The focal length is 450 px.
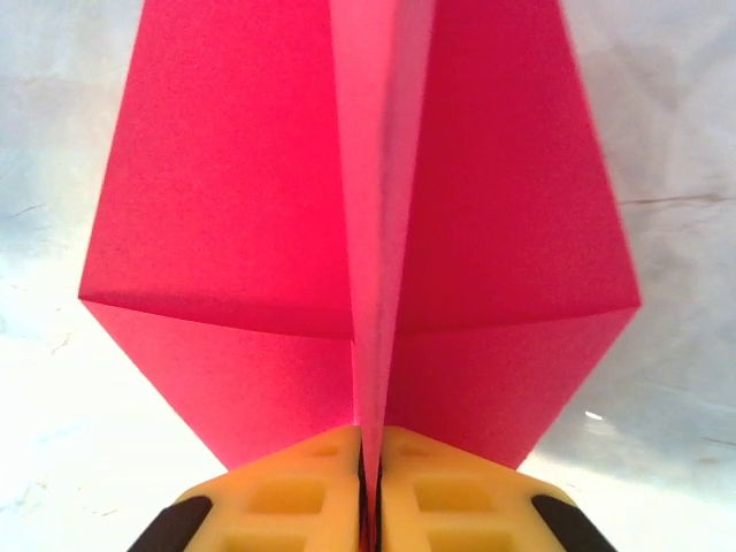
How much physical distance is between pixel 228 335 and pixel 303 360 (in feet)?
0.052

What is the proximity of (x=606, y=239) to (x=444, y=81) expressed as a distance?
0.130 feet

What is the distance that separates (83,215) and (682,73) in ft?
0.468

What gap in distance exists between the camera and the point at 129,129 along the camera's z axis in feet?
0.291

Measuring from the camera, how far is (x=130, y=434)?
150mm

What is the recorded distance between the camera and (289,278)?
8.8cm

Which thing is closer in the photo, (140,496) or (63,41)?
(63,41)

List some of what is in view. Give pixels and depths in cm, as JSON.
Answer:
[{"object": "paper plane", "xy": [231, 197], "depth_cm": 8.7}]

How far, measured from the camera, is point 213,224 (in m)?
0.088

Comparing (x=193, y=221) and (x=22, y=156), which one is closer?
(x=193, y=221)

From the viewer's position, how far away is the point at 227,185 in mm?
86

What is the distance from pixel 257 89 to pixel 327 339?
0.161ft

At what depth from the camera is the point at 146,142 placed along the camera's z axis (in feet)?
0.290

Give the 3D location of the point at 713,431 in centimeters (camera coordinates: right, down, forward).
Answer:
(6.4, 2.8, 8.2)

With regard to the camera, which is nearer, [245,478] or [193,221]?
[245,478]

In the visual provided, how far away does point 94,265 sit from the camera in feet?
0.304

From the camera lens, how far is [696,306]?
0.252ft

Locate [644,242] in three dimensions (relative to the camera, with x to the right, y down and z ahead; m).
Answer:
(0.048, -0.006, 0.077)
